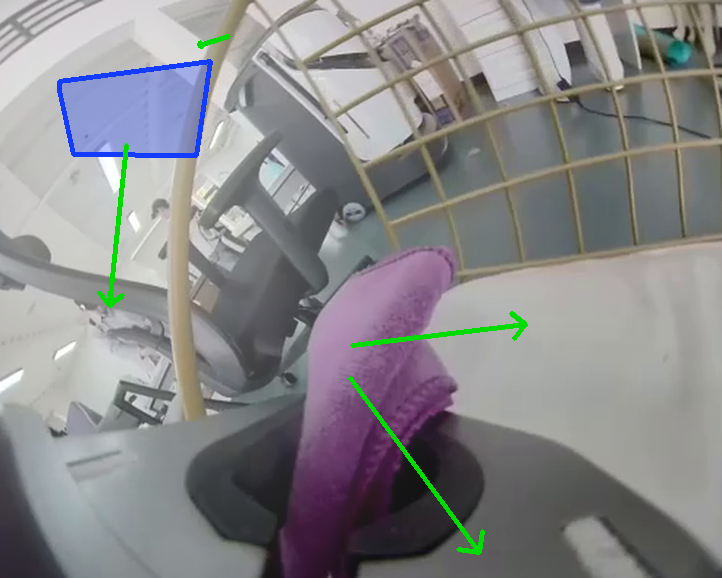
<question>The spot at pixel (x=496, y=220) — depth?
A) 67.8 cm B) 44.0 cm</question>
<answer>A</answer>
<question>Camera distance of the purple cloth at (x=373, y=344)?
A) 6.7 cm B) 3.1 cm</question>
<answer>A</answer>
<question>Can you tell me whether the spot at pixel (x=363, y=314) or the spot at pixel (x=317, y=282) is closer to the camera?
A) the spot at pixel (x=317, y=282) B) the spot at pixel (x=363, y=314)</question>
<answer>B</answer>
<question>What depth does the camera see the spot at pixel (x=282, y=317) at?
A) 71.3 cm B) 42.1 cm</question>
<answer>B</answer>
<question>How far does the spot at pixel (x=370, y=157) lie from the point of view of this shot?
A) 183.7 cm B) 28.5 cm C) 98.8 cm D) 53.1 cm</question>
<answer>C</answer>
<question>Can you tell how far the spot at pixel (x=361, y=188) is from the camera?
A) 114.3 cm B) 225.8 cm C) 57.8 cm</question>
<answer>A</answer>
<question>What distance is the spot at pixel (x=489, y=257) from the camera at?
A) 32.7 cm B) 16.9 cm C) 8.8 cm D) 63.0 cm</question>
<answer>D</answer>
